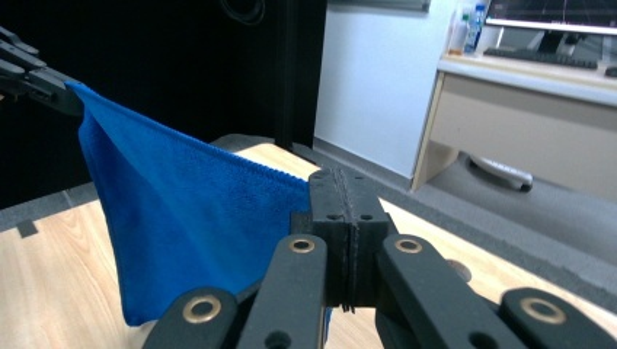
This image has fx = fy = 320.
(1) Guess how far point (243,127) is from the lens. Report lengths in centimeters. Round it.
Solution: 201 cm
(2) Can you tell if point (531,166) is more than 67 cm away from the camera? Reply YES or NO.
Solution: YES
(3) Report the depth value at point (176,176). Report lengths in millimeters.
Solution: 186 mm
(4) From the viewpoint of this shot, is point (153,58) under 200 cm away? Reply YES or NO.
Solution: YES
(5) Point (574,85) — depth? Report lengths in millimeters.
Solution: 1156 mm
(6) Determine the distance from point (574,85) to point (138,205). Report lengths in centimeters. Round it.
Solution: 148 cm
